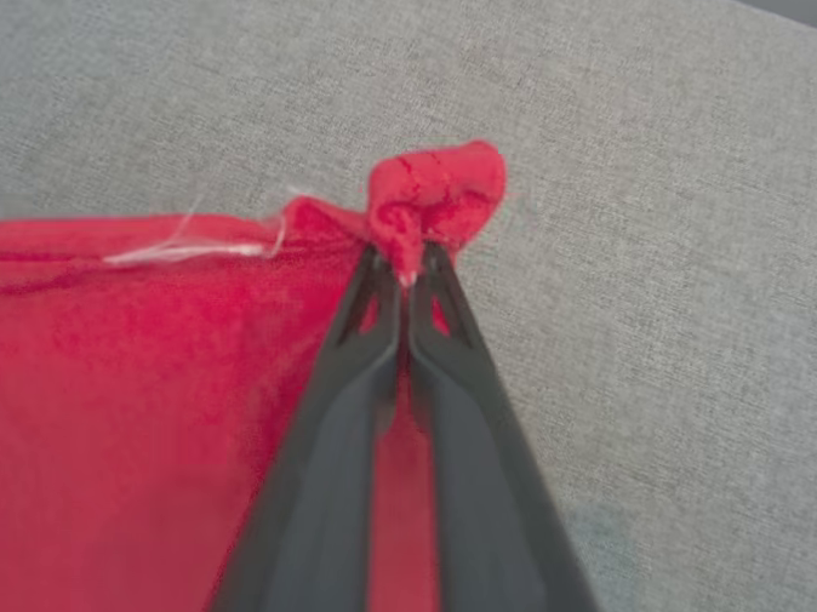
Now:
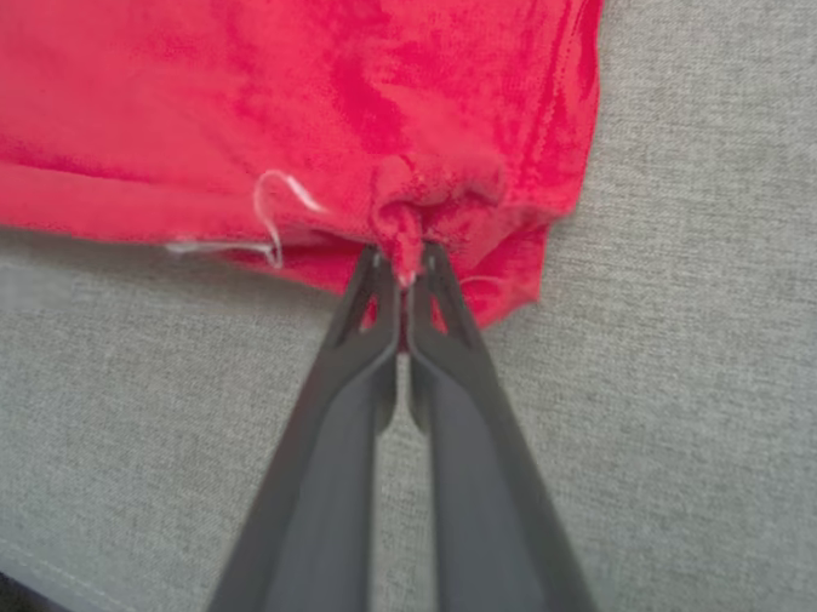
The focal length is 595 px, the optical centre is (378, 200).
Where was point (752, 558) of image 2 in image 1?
out of view
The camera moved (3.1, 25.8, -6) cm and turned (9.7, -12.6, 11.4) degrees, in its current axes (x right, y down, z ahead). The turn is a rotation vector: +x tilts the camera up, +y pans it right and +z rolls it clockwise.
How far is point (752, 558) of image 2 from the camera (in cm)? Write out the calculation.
Match in image 1: out of view, so can't triangulate
Depth by eye ≈ 13.1 cm
